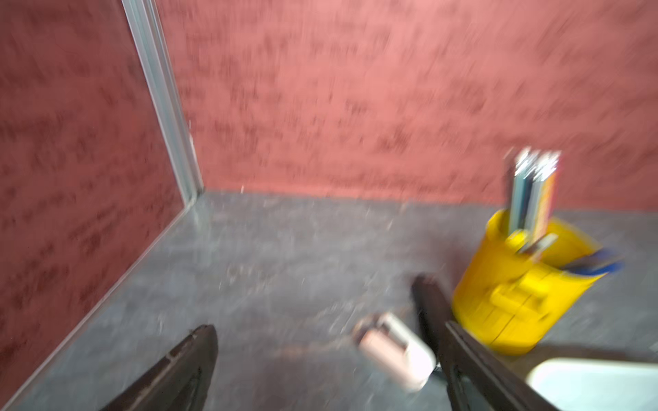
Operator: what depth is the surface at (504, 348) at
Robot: approximately 10 inches
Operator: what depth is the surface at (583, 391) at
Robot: approximately 8 inches
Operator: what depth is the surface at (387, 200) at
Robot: approximately 20 inches
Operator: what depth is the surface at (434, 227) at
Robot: approximately 17 inches
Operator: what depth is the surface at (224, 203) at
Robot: approximately 19 inches
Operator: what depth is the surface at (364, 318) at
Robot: approximately 11 inches
